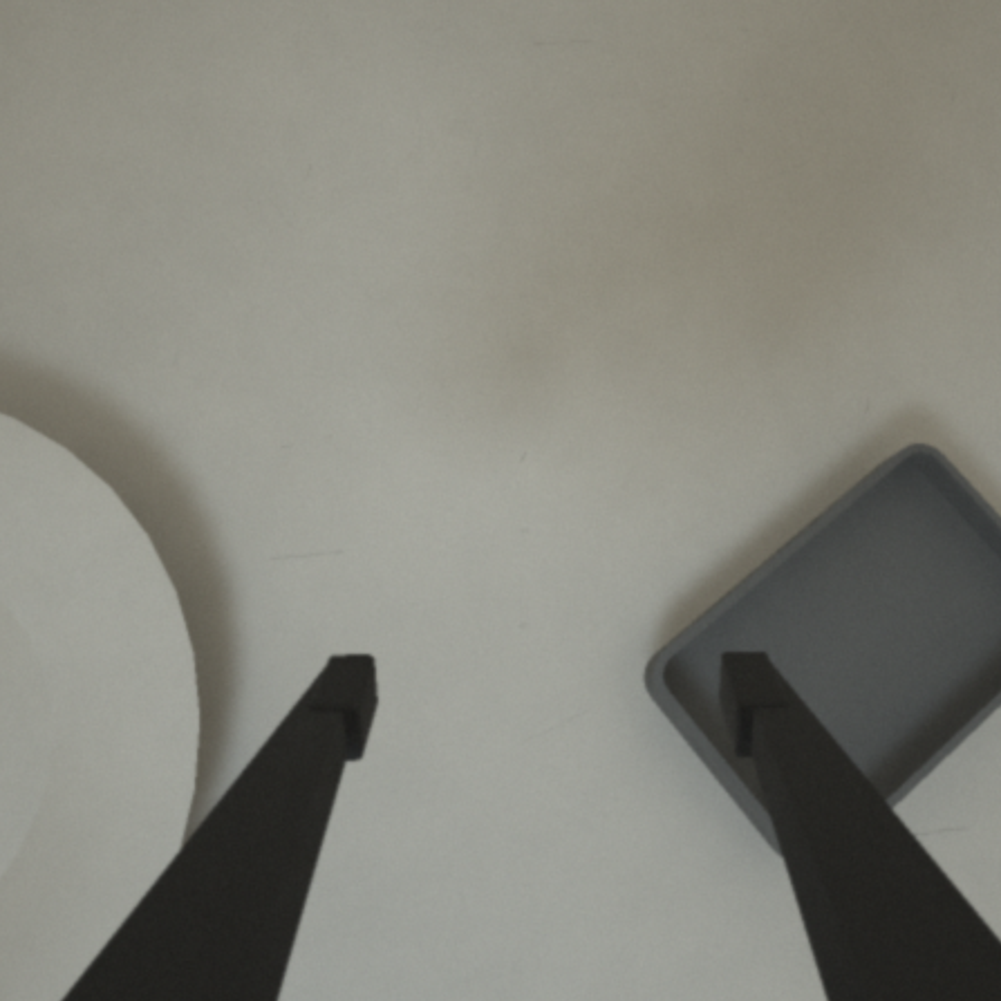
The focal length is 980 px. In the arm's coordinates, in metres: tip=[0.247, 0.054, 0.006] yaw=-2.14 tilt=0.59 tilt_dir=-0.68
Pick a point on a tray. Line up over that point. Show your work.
Tray: pixel (876, 630)
Spot straight below the gripper: (525, 692)
Error right in the picture ≈ 0.084 m
Error up in the picture ≈ 0.013 m
Picture right, in the arm's axes = (cos(yaw), sin(yaw)) = (cos(-2.14), sin(-2.14)) = (-0.539, -0.842)
Picture up, in the arm's axes = (-sin(yaw), cos(yaw)) = (0.842, -0.539)
Move = error right × picture right + error up × picture up = 0.084 × (-0.539, -0.842) + 0.013 × (0.842, -0.539) = (-0.034, -0.078) m
Target = tip + move = (0.247, 0.054) + (-0.034, -0.078) = (0.213, -0.024) m
Distance to move = √((-0.034)² + (-0.078)²) = 0.085 m
Lined up before the move (within 0.02 m)? 0.085 ≥ 0.02, so no
